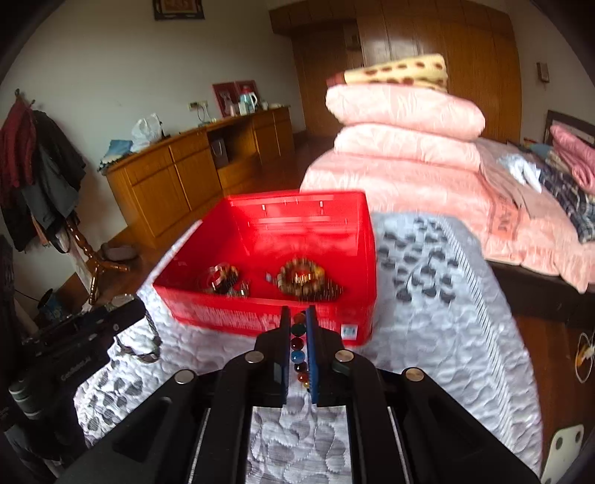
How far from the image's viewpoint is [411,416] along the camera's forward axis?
46mm

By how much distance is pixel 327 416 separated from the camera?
6.39 inches

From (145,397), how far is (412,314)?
1.059 feet

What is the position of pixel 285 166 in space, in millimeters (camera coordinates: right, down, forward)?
(-140, -955, 2395)

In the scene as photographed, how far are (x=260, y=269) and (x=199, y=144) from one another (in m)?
1.67

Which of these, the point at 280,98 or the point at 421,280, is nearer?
the point at 421,280

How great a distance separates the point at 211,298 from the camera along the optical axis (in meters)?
0.20

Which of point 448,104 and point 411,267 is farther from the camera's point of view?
point 448,104

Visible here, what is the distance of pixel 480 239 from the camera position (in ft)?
1.91

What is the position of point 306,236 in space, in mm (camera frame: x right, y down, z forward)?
(14, -29, 385)

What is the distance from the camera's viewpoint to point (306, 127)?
3.76 m

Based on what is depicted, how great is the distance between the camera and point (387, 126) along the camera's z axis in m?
0.75

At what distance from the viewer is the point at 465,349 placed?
17.8 cm

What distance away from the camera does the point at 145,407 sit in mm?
43

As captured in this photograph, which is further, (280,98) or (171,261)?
(280,98)

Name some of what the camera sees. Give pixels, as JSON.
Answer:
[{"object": "bead bracelet", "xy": [299, 346]}]

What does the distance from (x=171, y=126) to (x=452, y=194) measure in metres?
2.24

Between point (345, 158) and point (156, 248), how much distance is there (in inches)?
55.35
